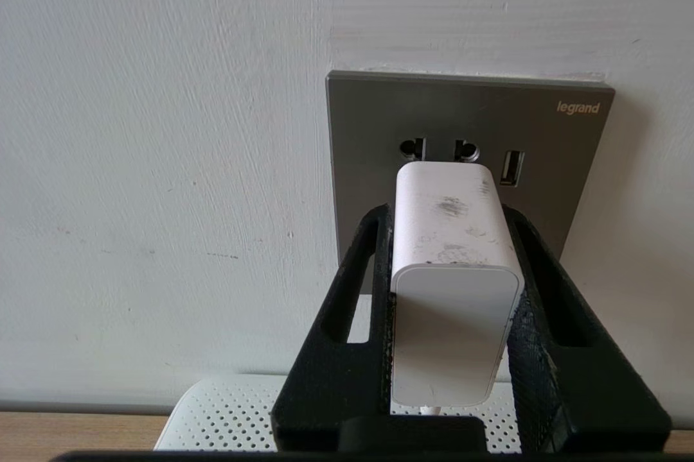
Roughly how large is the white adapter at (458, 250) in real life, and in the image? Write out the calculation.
True span ~ 7.0 cm
Edge pixels: (453, 405), (462, 163)
Span in pixels = sqrt((462 - 453)**2 + (405 - 163)**2) = 242 px
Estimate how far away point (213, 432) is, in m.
0.191
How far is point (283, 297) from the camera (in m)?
0.182
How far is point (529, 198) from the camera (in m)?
0.140
